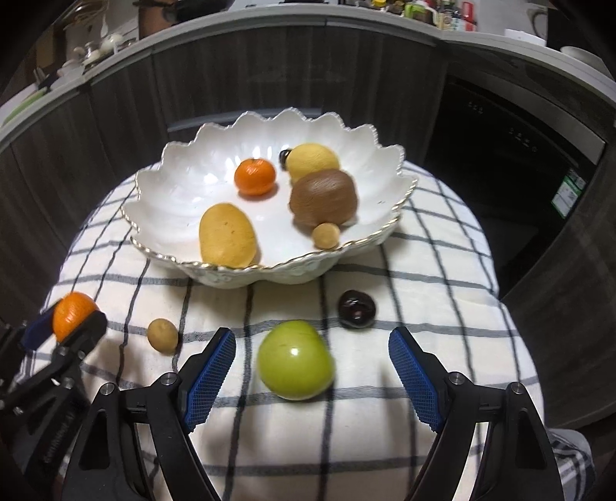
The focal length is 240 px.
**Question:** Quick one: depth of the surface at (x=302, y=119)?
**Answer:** 293 mm

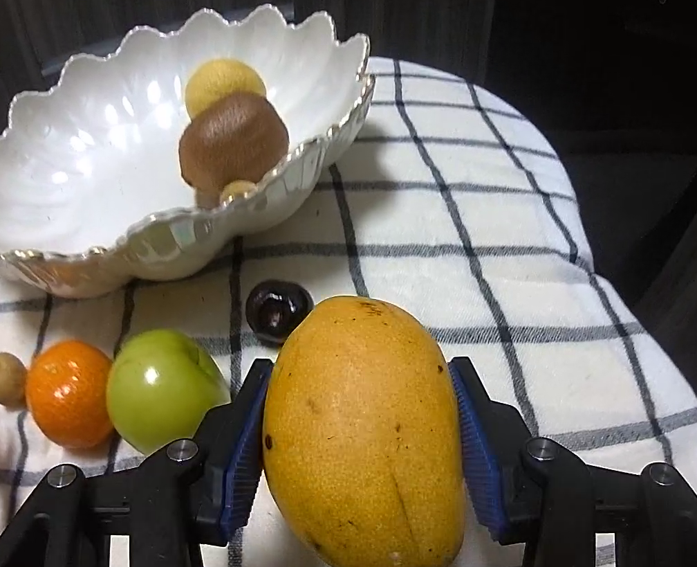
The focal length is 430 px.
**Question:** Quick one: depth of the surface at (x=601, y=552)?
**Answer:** 118 mm

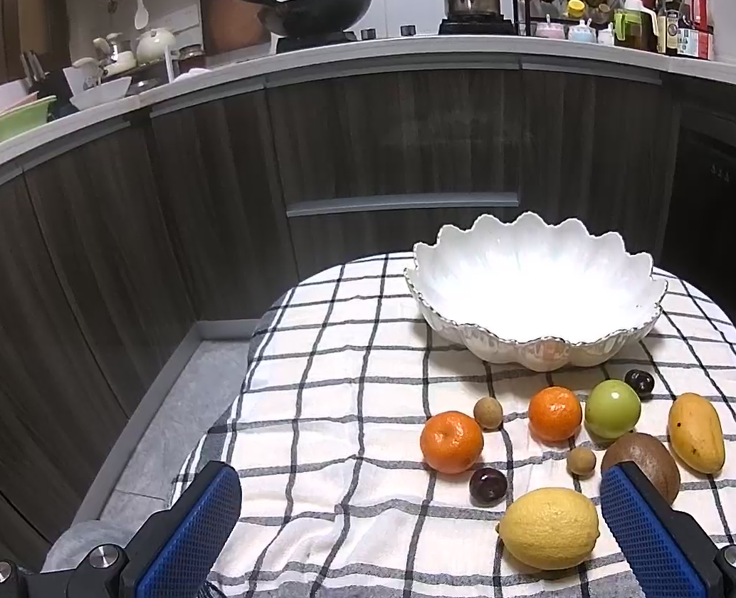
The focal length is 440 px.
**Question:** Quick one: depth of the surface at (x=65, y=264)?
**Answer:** 794 mm

